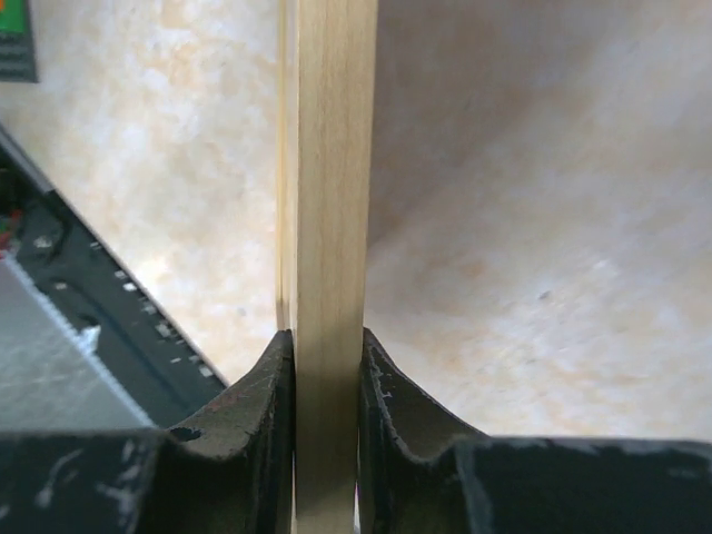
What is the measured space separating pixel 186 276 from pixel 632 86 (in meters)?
0.420

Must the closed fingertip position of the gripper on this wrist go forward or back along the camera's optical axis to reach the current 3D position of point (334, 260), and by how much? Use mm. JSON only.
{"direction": "back", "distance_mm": 44}

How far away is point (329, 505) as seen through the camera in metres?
0.116

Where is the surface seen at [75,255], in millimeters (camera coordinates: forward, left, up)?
(537, 321, 13)

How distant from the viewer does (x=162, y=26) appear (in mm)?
433

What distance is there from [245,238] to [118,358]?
23.5 cm

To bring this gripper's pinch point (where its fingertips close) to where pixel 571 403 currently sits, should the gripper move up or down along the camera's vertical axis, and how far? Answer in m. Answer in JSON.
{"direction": "down", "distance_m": 0.088}

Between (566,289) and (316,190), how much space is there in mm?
320

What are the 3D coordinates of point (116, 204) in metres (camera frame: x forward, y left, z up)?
(0.503, 0.256, 0.067)

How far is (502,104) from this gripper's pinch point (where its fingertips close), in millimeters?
273

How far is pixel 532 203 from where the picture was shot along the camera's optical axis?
1.195 feet

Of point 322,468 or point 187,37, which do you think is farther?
point 187,37

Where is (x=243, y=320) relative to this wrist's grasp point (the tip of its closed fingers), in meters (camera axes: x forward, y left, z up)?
(0.333, 0.106, -0.033)

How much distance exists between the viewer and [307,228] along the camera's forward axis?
0.103m

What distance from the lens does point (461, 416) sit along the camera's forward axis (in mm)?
426

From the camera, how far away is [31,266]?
56.2cm

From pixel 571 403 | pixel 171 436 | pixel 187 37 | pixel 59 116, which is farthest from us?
pixel 59 116

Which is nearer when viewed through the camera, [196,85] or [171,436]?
[171,436]

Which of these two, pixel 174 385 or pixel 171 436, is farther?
pixel 174 385

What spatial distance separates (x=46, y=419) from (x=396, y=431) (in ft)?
2.344

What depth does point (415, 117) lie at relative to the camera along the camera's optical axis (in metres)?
0.375

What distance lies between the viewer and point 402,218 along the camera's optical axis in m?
0.399

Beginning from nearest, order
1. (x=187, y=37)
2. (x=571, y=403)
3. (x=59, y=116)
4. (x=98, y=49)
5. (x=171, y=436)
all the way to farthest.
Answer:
(x=171, y=436)
(x=571, y=403)
(x=187, y=37)
(x=98, y=49)
(x=59, y=116)

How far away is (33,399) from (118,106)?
0.416 meters

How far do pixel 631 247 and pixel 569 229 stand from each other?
4.4 cm

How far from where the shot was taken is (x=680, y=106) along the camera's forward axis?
12.59 inches

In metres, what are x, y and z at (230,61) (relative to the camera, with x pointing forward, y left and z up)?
(0.419, 0.110, 0.180)
